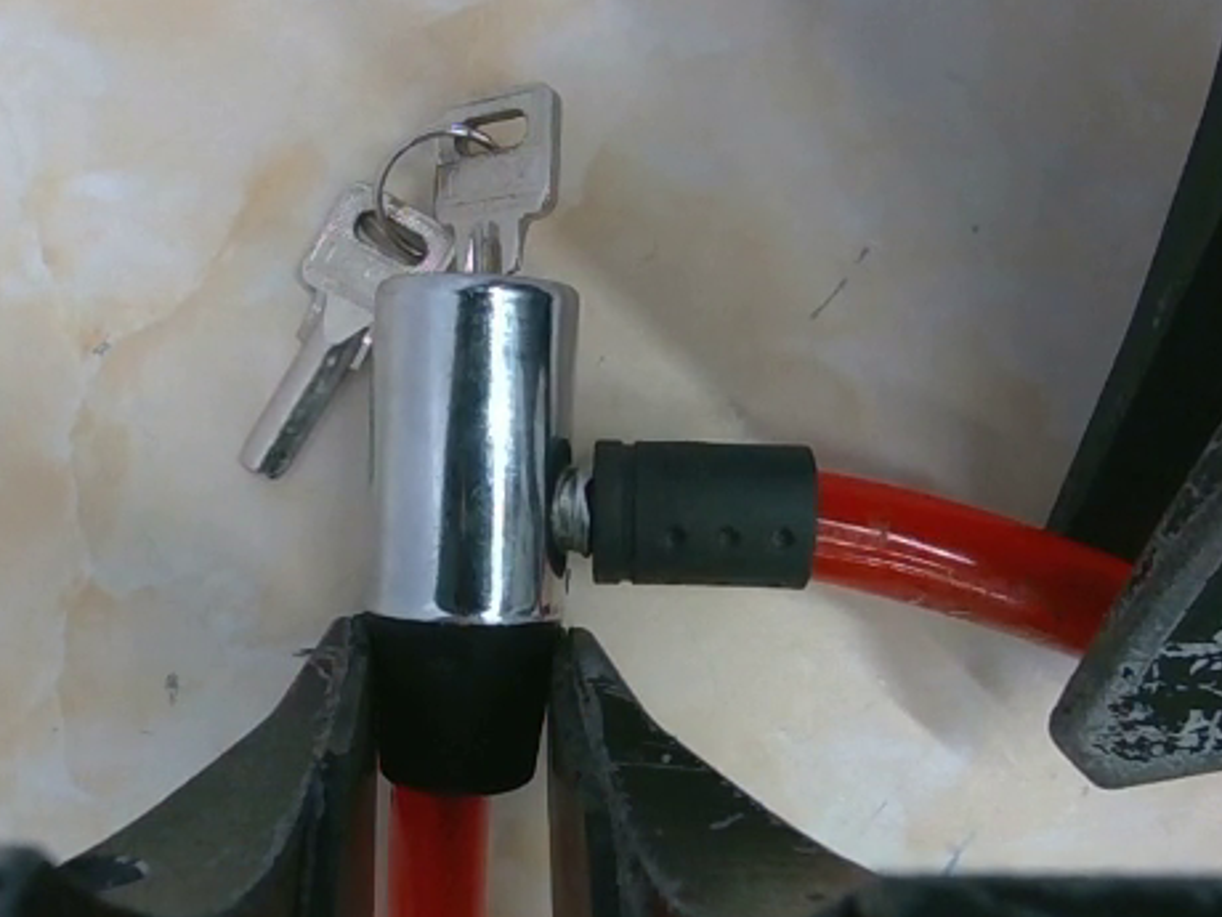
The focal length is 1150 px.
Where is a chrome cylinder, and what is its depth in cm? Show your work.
Location: (471, 330)
Opposite edges: (468, 623), (475, 275)
Apparent size = sqrt((475 - 468)^2 + (623 - 275)^2) = 348 px
Actual size: about 3.9 cm
Depth = focal length * actual size / apparent size = 1150 * 3.9 / 348 = 12.9 cm
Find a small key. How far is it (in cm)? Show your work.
Location: (495, 187)
Opposite edges: (439, 174), (555, 181)
Apparent size = sqrt((555 - 439)^2 + (181 - 174)^2) = 116 px
Actual size: about 1.6 cm
Depth = focal length * actual size / apparent size = 1150 * 1.6 / 116 = 15.9 cm
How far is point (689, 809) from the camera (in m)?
0.087
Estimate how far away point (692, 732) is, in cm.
15.4
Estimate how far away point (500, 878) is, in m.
0.154
